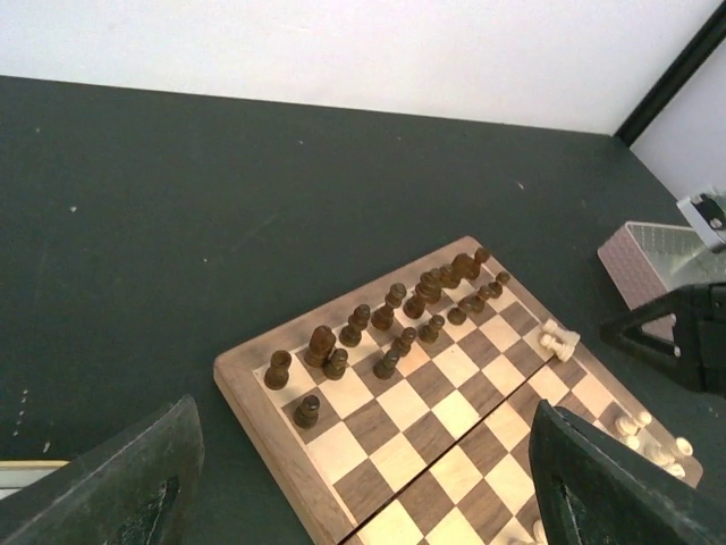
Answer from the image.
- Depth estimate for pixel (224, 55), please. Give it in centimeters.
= 53.8
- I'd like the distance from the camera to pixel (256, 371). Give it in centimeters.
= 31.0
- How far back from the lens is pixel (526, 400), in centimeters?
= 35.7
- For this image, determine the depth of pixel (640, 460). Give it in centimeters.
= 6.7
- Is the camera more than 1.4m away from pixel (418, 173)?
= No.
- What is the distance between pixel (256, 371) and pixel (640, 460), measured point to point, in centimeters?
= 27.3
